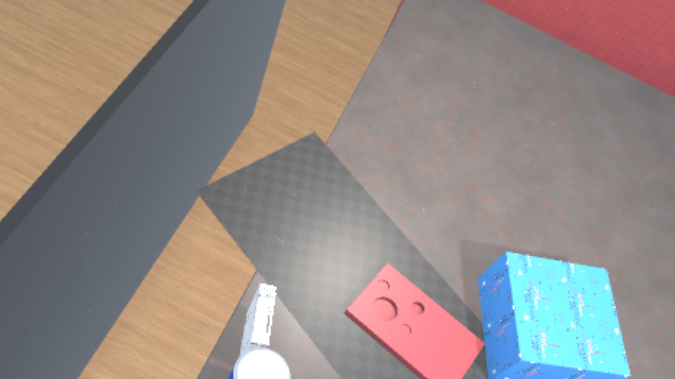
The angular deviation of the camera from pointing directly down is 38 deg.
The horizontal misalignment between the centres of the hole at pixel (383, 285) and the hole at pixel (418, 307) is 5.9 centimeters.
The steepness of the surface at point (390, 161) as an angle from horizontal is 0 deg.
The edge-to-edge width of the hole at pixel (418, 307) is 2.0 centimeters.
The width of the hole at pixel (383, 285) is 1.9 centimeters.
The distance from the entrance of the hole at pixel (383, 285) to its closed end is 0.4 centimeters.
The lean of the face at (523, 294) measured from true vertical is 90 deg.
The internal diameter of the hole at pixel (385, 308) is 3.8 centimeters.
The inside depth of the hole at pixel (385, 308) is 1.0 centimeters.
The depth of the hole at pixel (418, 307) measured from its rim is 0.9 centimeters.
